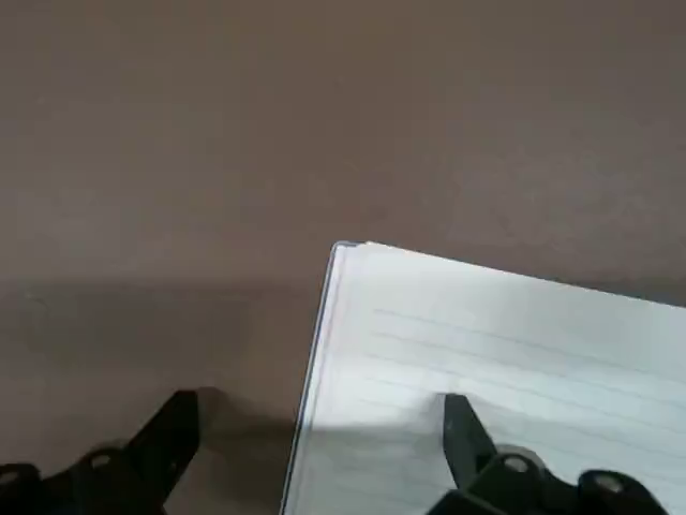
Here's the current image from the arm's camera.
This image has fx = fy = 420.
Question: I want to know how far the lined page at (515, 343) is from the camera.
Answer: Approximately 14.1 centimetres.

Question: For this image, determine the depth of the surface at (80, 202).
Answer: Approximately 15.3 centimetres.

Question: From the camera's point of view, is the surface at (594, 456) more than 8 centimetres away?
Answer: Yes.

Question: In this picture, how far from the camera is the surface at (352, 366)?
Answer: Approximately 14.5 centimetres.

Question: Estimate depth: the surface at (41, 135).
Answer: Approximately 15.3 centimetres.

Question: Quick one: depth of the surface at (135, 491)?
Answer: Approximately 7.8 centimetres.

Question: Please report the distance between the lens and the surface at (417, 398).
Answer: Approximately 14.3 centimetres.

